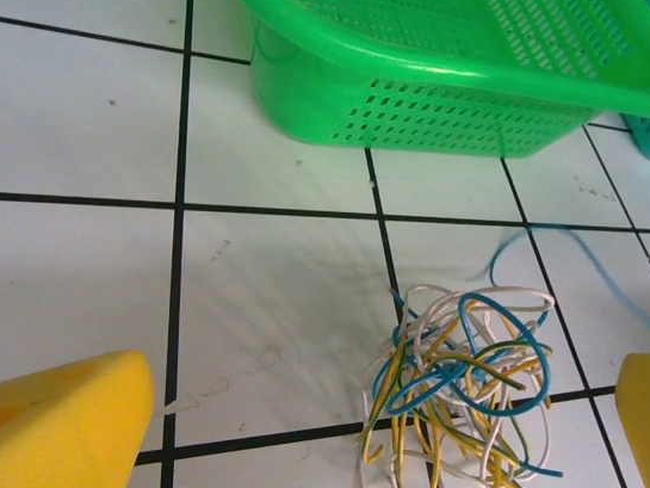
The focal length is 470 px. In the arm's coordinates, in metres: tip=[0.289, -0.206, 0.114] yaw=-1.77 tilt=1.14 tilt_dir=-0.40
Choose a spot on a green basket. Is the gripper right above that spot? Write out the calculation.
Green basket: pixel (463, 34)
Going straight down, the gripper lands at: (265, 453)
Gap right in the picture: about 0.111 m
Gap up in the picture: about 0.304 m
Picture right, in the arm's axes = (cos(yaw), sin(yaw)) = (cos(-1.77), sin(-1.77)) = (-0.198, -0.980)
Picture up, in the arm's axes = (-sin(yaw), cos(yaw)) = (0.980, -0.198)
Move = gap right * picture right + gap up * picture up = 0.111 * (-0.198, -0.980) + 0.304 * (0.980, -0.198) = (0.276, -0.169) m
Goal = tip + move = (0.289, -0.206) + (0.276, -0.169) = (0.565, -0.375) m
Distance to move = sqrt(0.276^2 + (-0.169)^2) = 0.324 m
Lined up (within 0.02 m)? 0.324 >= 0.02, so no
